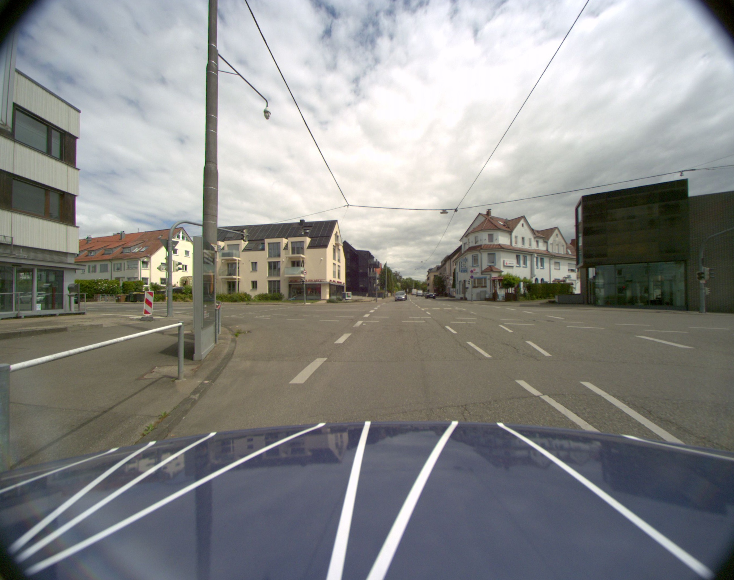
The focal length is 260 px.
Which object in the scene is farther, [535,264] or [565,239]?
[565,239]

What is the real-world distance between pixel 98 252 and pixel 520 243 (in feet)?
252

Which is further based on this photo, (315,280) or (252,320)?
(315,280)

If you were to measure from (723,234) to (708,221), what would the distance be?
4.15 meters

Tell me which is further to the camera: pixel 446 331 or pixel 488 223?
pixel 488 223

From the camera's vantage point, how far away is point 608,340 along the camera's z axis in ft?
25.6

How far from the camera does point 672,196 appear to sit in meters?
19.9

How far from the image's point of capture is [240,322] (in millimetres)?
12931

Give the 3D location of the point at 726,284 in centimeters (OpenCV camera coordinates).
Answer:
(2605, -62, 1874)

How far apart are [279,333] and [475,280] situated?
113 feet

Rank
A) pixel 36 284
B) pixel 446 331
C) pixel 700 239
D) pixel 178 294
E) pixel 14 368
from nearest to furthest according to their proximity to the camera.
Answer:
1. pixel 14 368
2. pixel 446 331
3. pixel 36 284
4. pixel 700 239
5. pixel 178 294

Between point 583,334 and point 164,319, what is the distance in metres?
18.6

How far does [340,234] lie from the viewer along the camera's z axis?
142ft

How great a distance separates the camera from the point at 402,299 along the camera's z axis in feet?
131

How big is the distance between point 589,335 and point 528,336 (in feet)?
7.78

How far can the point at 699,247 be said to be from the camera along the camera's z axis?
19496 millimetres

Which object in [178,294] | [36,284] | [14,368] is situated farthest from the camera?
[178,294]

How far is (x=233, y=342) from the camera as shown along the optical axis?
7976mm

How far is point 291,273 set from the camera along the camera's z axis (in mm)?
35558

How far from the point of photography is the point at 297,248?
37.2 m

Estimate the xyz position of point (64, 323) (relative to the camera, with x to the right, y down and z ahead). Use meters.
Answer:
(-12.04, 1.22, 10.22)

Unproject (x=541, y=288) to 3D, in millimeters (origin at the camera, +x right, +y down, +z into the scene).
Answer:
(23189, -646, 34541)

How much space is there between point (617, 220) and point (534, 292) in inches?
544
